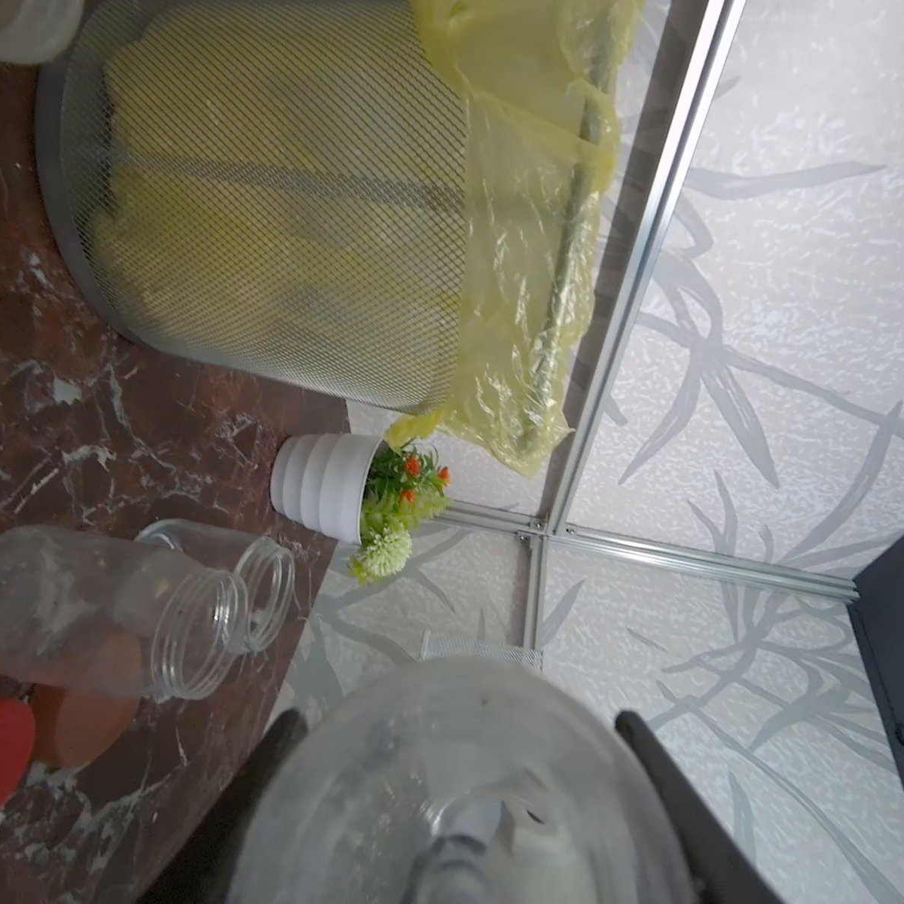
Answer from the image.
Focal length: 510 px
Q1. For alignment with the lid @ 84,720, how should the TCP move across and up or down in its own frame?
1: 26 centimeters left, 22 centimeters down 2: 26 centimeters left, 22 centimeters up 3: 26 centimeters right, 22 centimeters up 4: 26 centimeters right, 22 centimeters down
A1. 1

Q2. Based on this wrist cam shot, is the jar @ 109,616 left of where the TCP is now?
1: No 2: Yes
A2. 2

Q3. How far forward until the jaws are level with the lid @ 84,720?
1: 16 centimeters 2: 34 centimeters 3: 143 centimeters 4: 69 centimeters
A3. 1

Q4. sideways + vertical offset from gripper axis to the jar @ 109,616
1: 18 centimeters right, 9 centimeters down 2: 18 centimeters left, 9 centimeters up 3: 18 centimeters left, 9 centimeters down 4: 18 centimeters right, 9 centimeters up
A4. 3

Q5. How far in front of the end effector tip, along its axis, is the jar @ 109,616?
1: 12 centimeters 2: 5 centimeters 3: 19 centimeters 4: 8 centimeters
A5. 1

